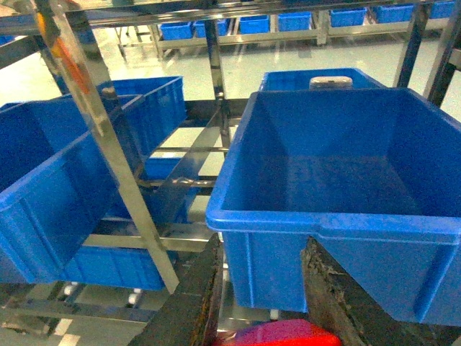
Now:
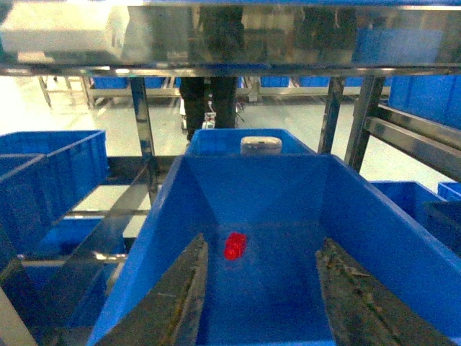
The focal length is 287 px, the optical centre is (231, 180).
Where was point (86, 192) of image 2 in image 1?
[169, 131]
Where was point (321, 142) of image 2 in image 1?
[396, 80]
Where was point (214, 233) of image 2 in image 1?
[285, 163]
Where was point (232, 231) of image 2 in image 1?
[301, 162]
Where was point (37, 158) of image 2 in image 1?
[137, 97]
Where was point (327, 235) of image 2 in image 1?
[394, 168]
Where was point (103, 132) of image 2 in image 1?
[180, 78]
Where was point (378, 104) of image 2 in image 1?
out of view
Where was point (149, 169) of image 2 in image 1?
[221, 112]
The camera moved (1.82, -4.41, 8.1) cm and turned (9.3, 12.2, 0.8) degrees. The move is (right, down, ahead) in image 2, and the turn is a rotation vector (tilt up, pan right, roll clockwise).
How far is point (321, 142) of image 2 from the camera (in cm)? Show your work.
Match in image 1: (396, 80)
Lens distortion: small
Without the rotation = (396, 80) rotated by (-9.3, -12.2, -0.8) degrees = (317, 135)
Parallax in y = 135 - 142 = -7 px, too small to triangulate
Depth by eye ~ 107.7 cm
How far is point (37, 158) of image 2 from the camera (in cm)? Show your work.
Match in image 1: (137, 97)
Lens distortion: small
Without the rotation = (137, 97) rotated by (-9.3, -12.2, -0.8) degrees = (67, 142)
Parallax in x = 67 - 37 = 30 px
Pixels from centre = 67 - 231 = -164 px
Depth = (focal length * move right - pixels from centre * move ahead) / parallax = (287 * 1.82 - (-164) * 8.1) / 30 = (522.34 - (-1328.4)) / 30 = 1850.74 / 30 = 61.7 cm
